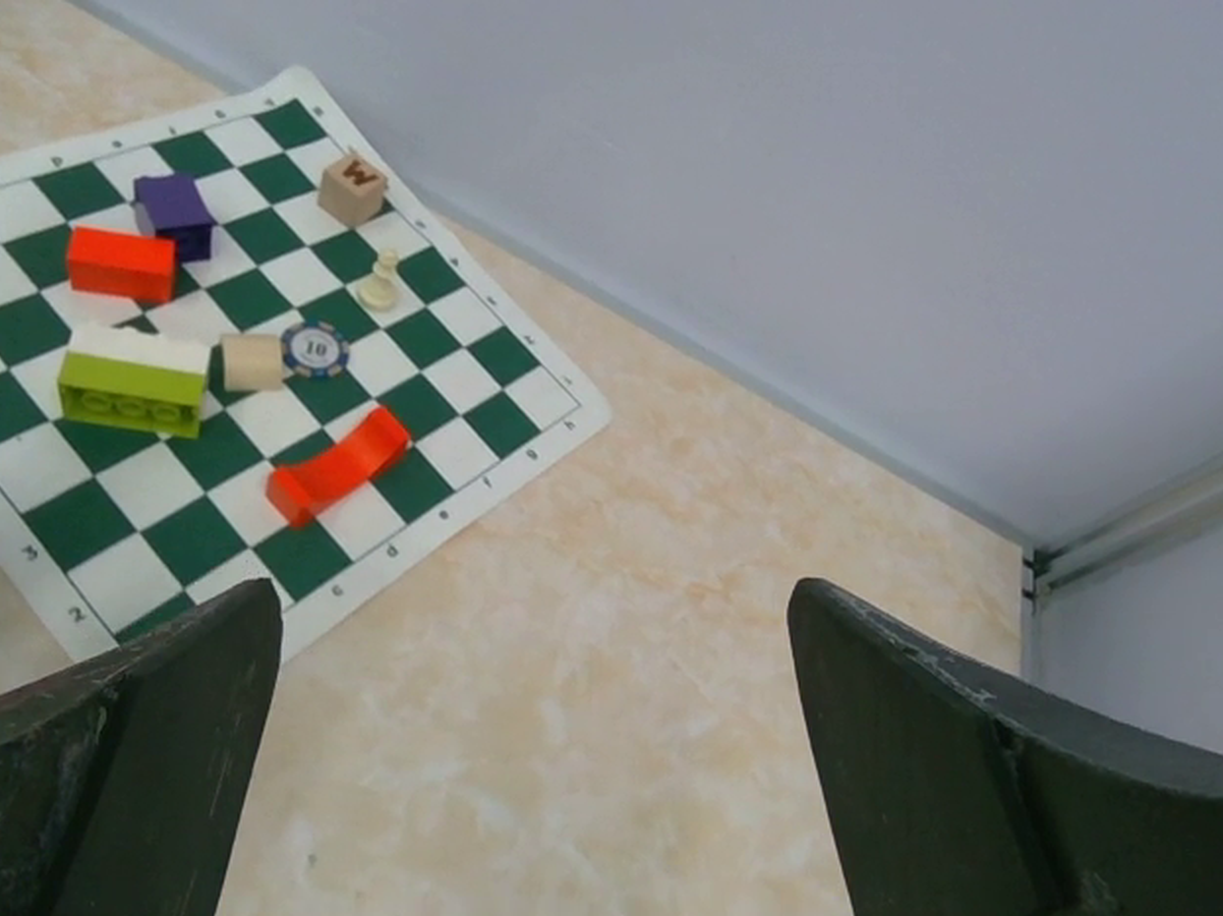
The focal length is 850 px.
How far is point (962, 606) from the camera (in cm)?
59.3
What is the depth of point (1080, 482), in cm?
62.2
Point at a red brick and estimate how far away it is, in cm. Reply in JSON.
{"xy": [122, 262], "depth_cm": 45.0}
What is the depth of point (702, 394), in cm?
60.0
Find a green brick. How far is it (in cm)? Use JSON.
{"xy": [134, 380], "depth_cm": 41.3}
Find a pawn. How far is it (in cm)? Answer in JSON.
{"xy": [380, 286], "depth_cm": 52.3}
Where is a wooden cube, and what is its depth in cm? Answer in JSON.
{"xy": [354, 187], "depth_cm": 53.3}
